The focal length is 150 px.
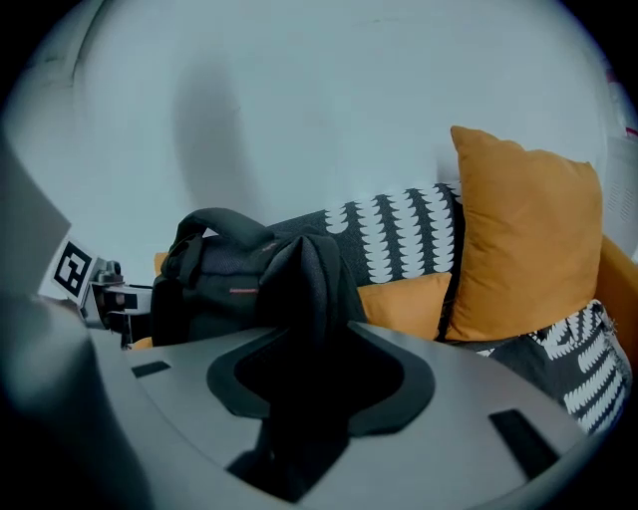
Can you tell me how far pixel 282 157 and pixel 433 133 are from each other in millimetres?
314

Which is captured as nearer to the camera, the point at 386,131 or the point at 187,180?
the point at 386,131

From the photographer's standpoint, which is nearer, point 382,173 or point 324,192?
point 382,173

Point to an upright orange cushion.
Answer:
(523, 230)

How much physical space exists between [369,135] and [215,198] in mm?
422

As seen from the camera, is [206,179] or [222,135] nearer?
[222,135]

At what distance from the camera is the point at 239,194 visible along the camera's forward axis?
355 mm

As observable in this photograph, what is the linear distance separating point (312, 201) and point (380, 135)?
0.198 meters

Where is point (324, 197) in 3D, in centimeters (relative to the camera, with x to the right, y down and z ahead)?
(0.7, -12.2, 32.8)

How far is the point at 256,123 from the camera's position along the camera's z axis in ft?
0.819

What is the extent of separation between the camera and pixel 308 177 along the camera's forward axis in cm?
30.9

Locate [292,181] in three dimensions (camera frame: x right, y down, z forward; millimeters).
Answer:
(-65, -158, 319)

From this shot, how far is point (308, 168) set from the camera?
0.978ft

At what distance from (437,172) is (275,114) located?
355 millimetres

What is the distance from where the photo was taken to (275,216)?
1.230 ft

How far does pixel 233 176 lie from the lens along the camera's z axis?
1.078ft

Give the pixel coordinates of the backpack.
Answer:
(224, 275)

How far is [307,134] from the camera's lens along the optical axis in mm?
257

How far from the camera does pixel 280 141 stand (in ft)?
0.890
